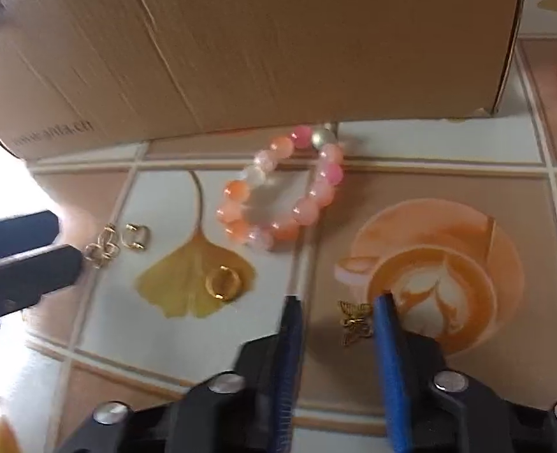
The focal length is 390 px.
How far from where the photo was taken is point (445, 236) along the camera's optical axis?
132mm

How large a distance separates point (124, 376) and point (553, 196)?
0.182 metres

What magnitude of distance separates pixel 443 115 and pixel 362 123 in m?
0.036

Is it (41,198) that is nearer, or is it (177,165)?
(177,165)

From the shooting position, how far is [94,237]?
175 millimetres

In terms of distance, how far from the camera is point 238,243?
150mm

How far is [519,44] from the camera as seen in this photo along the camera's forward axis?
0.168 meters

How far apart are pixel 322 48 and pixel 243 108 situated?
48mm

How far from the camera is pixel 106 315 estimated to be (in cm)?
15.3

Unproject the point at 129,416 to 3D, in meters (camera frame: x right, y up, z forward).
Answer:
(-0.032, -0.039, 0.070)

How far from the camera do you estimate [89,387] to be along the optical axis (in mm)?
138

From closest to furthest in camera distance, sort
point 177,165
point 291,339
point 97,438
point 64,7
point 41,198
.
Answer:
point 97,438
point 291,339
point 64,7
point 177,165
point 41,198

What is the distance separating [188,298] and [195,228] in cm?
3.1

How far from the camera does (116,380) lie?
0.137m

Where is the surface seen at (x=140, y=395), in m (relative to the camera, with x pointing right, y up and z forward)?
(-0.054, -0.063, 0.132)

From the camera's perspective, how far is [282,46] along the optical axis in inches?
5.34

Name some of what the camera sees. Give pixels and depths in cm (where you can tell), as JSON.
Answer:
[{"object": "gold butterfly charm", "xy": [355, 322], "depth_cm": 12.6}, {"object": "pink bead bracelet", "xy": [279, 193]}]

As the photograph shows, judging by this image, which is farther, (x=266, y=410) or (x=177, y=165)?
(x=177, y=165)
